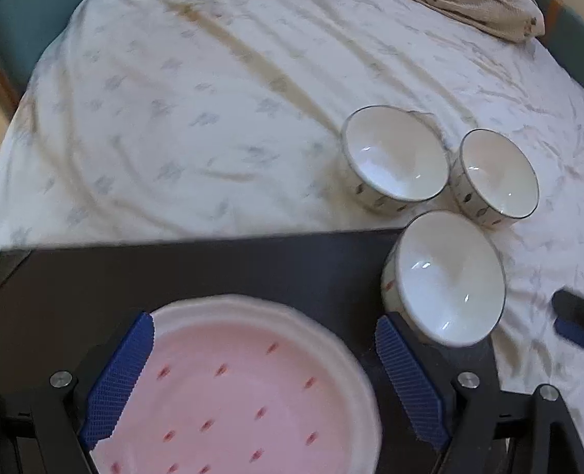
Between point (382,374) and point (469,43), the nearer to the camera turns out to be point (382,374).
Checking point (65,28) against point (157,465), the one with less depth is point (157,465).
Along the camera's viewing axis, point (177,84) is 33.8 centimetres out.
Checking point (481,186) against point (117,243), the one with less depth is point (117,243).
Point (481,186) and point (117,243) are 39.7 centimetres apart.
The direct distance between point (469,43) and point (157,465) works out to 84.4 centimetres.
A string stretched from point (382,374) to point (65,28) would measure 65.9 centimetres.
